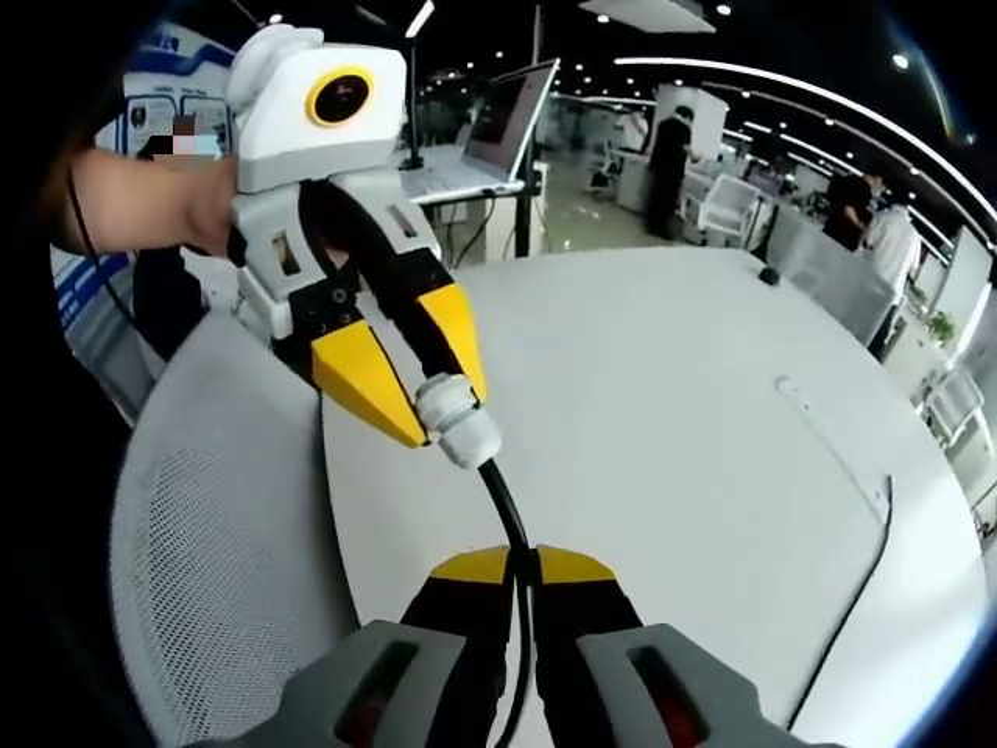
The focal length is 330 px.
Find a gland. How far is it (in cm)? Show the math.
Position in the image: (455, 426)
Edges: (431, 377), (483, 464)
Span in pixels = sqrt((483 - 431)^2 + (464 - 377)^2) = 101 px
Actual span: about 3.3 cm
Depth = focal length * actual span / span in pixels = 330 * 3.3 / 101 = 10.8 cm
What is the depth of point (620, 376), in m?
0.374
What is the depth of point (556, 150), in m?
4.273
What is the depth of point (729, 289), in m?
0.588
